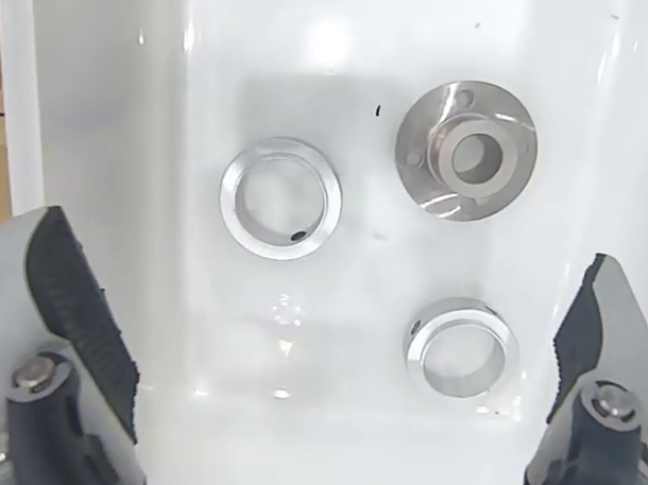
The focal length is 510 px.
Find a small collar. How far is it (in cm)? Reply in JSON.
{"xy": [460, 346], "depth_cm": 23.0}
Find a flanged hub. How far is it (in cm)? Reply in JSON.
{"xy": [465, 167], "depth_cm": 19.3}
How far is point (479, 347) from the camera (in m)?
0.229
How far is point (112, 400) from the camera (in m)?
0.092
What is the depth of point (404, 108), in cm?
20.8
